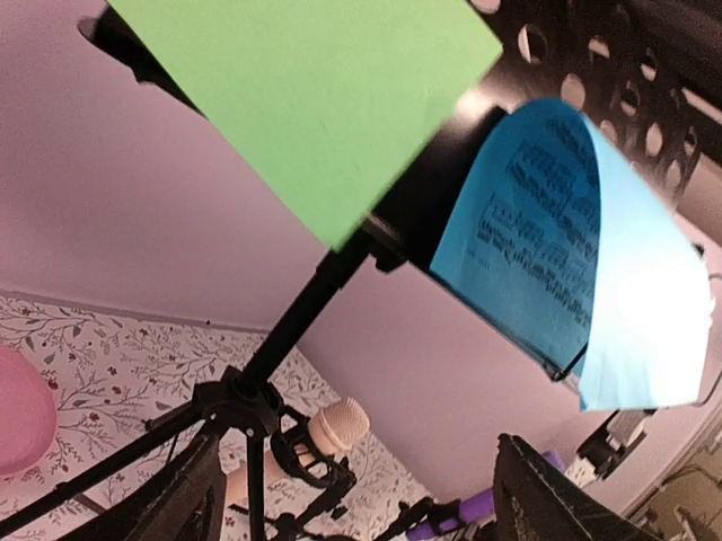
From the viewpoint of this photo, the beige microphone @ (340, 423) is 335 millimeters away.
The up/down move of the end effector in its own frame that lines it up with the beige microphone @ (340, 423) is 189 millimeters down.
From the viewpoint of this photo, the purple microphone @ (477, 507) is 414 millimeters away.
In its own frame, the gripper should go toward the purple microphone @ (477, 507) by 155 millimeters right and 374 millimeters down.
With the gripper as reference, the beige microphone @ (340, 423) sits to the left.
